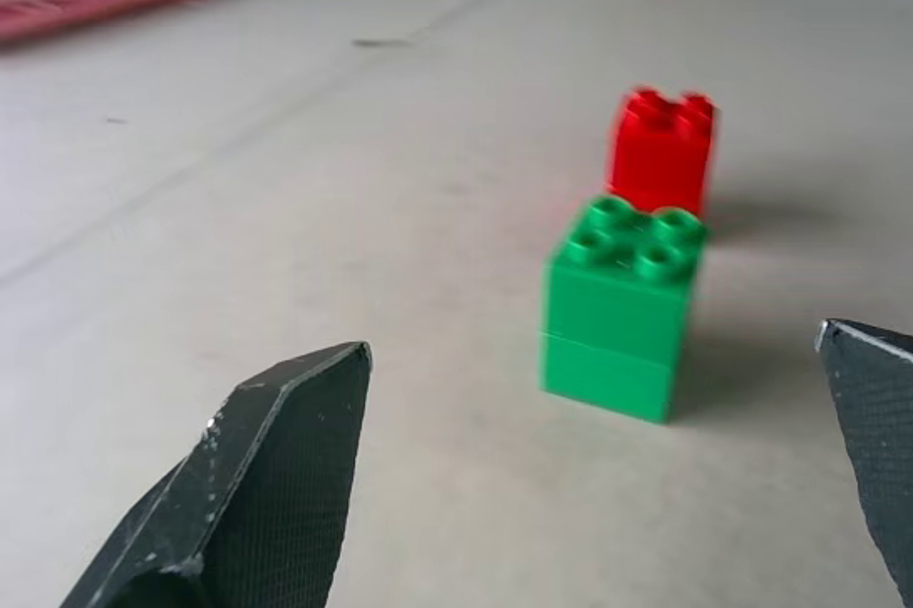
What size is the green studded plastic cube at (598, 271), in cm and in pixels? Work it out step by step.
Physical size ≈ 3.2 cm
Opposite edges: (549, 261), (690, 292)
Apparent size = √((690 − 549)² + (292 − 261)²) = 144 px
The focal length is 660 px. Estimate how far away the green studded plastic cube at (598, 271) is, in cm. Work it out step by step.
Depth = focal length × physical size ÷ apparent size = 660 × 3.2 ÷ 144 = 14.7 cm
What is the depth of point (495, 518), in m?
0.141
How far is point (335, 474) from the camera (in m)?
0.086
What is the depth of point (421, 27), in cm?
41.6
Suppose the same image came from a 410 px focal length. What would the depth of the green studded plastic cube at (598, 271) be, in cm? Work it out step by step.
Depth = focal length × physical size ÷ apparent size = 410 × 3.2 ÷ 144 = 9.1 cm
